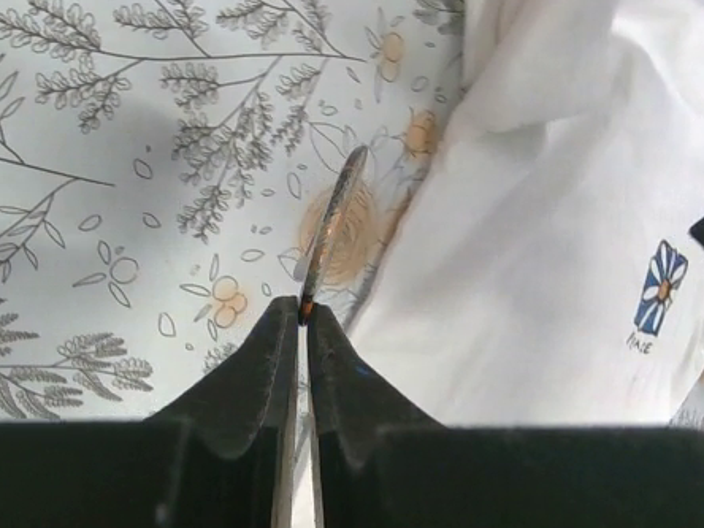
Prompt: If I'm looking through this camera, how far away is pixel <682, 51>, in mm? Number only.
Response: 391

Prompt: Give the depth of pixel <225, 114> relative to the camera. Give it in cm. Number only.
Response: 18

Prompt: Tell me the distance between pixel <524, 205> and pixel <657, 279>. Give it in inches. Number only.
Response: 9

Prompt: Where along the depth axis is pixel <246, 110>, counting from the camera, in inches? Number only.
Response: 7

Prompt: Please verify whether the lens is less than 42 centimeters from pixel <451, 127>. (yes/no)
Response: yes

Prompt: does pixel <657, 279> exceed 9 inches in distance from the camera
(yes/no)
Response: yes

